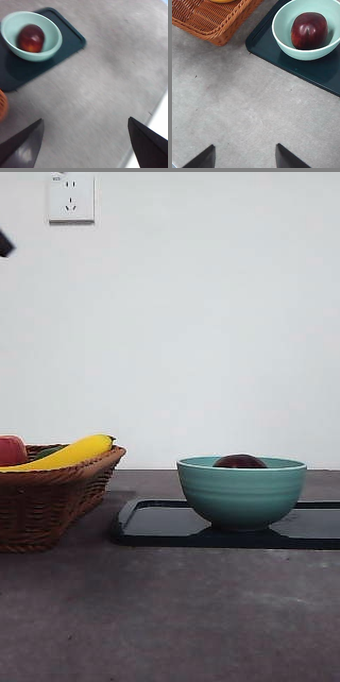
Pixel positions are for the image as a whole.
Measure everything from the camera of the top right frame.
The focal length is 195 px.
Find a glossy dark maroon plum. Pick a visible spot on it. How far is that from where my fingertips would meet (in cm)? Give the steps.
Where the fingertips would meet: pixel (246, 150), depth: about 12.3 cm
Glossy dark maroon plum: pixel (308, 31), depth: about 31.9 cm
Ahead = object depth - fingertip depth = 31.9 - 12.3 = 19.6 cm
Right of the fingertips: about 10.4 cm
Down from the fingertips: about -14.8 cm
Total distance = sqrt(ahead^2 + right^2 + down^2) = sqrt(19.6^2 + 10.4^2 + (-14.8)^2) = 26.7 cm
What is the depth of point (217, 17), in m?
0.453
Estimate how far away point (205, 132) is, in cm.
35.2
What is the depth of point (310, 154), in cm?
29.5
